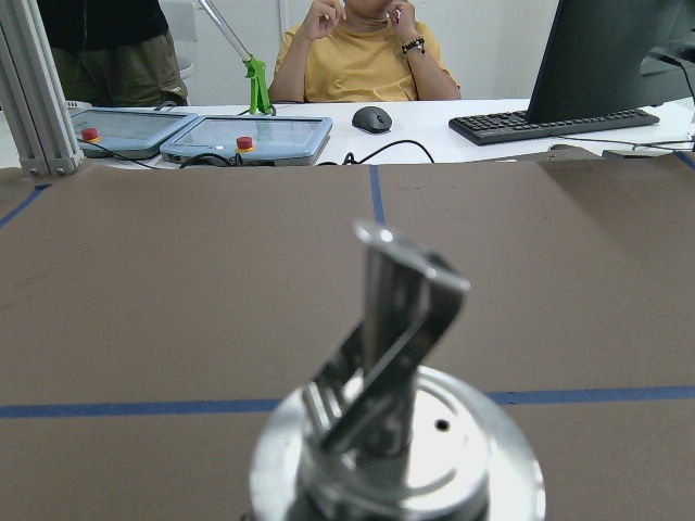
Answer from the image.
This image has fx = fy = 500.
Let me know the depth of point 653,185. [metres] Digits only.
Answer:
0.594
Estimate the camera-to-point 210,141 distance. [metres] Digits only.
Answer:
0.966
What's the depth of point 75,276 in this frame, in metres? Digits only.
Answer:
0.443
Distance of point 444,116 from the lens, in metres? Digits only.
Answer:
1.182
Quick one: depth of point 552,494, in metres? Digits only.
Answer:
0.262
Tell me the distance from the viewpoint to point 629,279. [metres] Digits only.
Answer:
0.429
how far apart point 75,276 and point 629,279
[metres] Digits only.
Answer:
0.481
